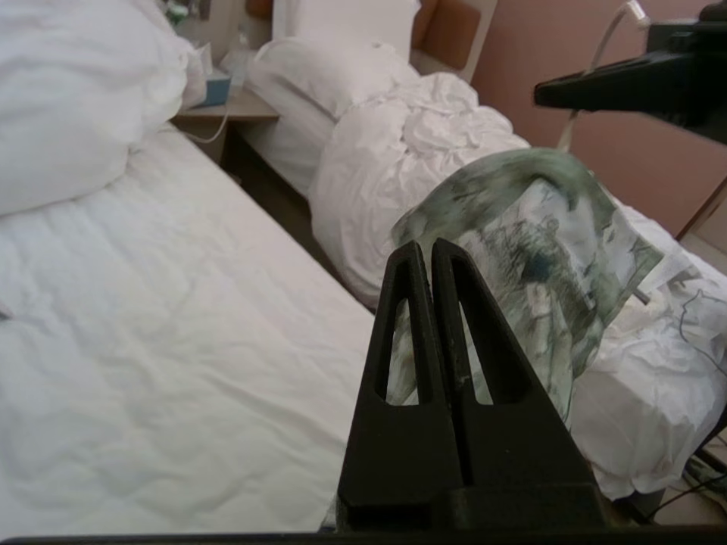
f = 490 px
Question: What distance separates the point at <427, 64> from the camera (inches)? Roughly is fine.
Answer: 103

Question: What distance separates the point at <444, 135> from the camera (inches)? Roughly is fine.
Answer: 58

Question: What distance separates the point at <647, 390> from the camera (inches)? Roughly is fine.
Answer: 41

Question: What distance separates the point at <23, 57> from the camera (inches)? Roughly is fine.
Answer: 30

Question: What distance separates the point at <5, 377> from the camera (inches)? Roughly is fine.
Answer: 23

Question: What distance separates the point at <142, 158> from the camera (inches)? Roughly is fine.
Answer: 42

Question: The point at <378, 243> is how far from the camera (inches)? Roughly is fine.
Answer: 54

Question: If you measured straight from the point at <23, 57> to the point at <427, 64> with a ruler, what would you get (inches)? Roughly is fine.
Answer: 87

